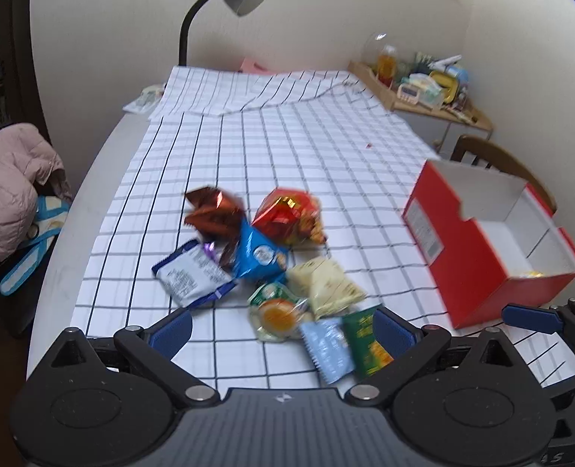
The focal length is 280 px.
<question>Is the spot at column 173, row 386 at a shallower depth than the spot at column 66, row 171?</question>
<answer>Yep</answer>
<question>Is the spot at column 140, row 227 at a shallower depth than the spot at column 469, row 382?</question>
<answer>Nope</answer>
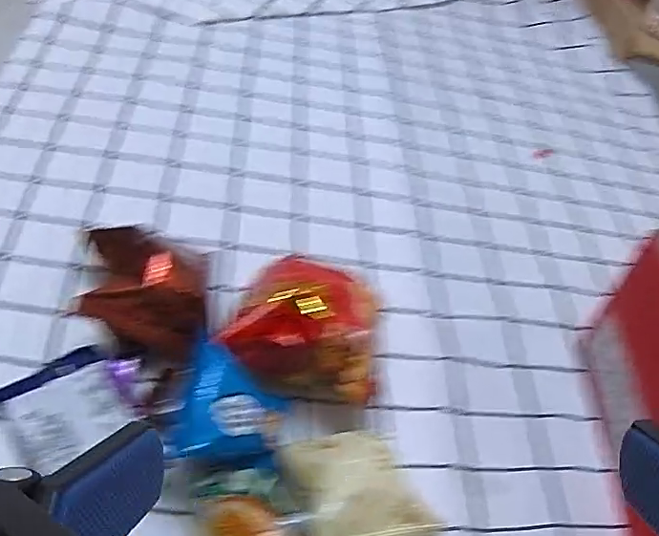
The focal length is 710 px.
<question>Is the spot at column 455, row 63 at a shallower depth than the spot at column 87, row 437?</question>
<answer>Nope</answer>
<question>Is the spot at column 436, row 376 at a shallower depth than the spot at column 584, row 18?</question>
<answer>Yep</answer>
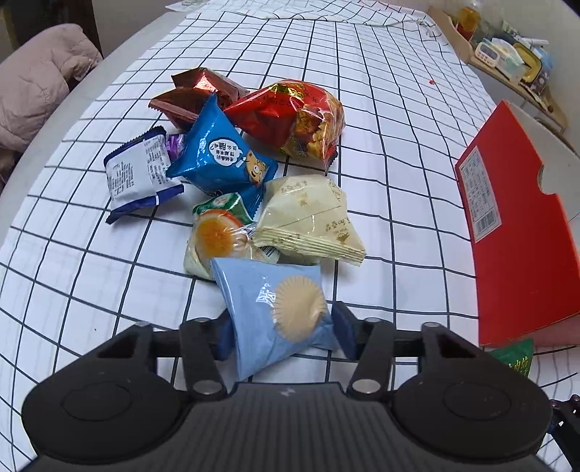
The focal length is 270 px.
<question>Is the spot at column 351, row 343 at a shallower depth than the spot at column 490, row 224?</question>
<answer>Yep</answer>
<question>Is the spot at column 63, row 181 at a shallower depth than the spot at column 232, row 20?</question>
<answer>Yep</answer>
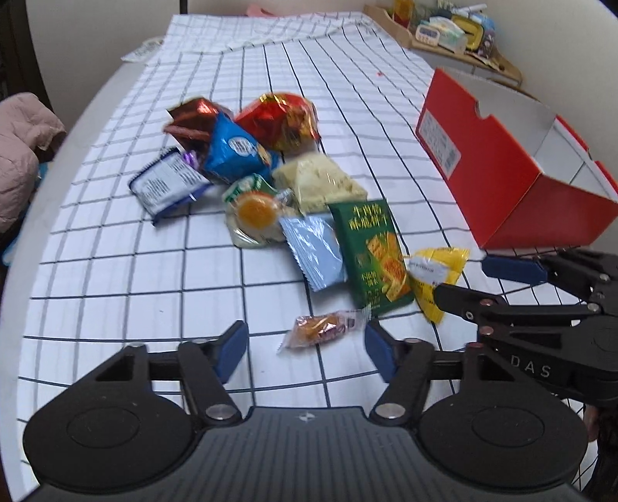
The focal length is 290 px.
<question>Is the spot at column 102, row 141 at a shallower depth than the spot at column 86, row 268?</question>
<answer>Nope</answer>
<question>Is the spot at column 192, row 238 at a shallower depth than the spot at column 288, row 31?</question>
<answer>Yep</answer>
